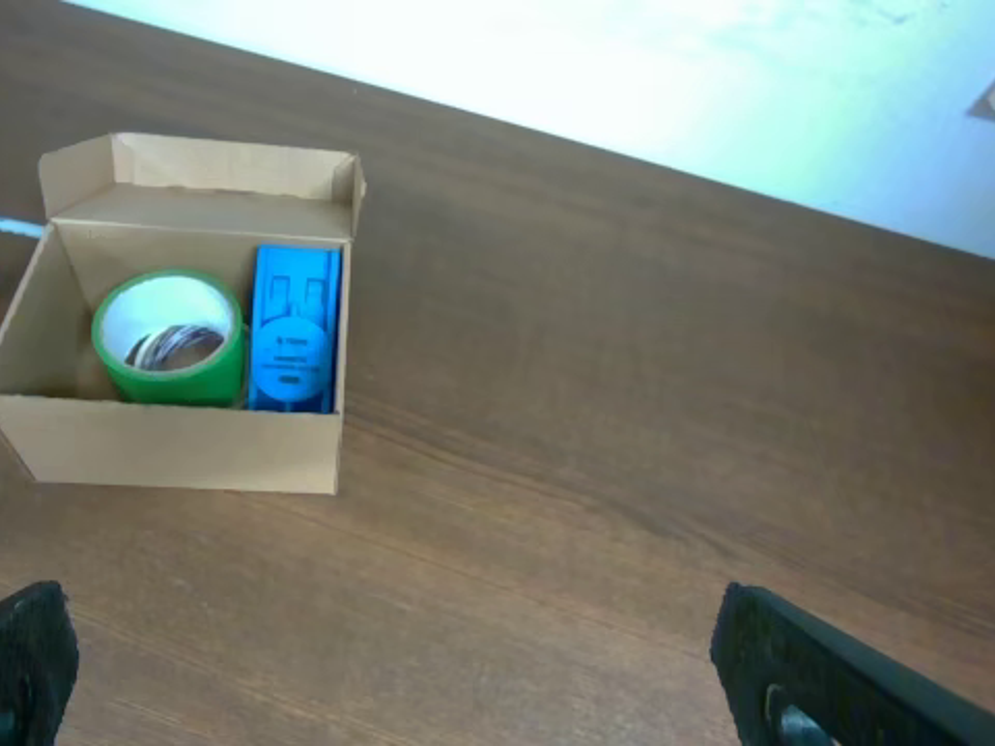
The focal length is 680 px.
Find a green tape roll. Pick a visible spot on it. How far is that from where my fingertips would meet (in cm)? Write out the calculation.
Where the fingertips would meet: at (399, 617), depth ≈ 9.5 cm
Green tape roll: at (168, 299), depth ≈ 43.9 cm
Ahead = object depth - fingertip depth = 43.9 - 9.5 = 34.4 cm
Right of the fingertips ≈ -15.1 cm
Down from the fingertips ≈ -8.1 cm
Distance = √(ahead² + right² + down²) = √(34.4² + (-15.1)² + (-8.1)²) = 38.4 cm
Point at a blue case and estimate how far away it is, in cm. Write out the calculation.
Pixel: (297, 272)
Edges: (253, 327), (336, 331)
Size in the image = √((336 - 253)² + (331 - 327)²) = 83 px
Actual size ≈ 5.2 cm
Depth = focal length · actual size / size in the image = 680 · 5.2 / 83 = 42.6 cm
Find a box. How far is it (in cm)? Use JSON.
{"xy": [164, 204], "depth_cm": 45.6}
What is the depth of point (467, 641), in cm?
39.9
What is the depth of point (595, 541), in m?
0.446
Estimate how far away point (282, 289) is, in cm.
43.5
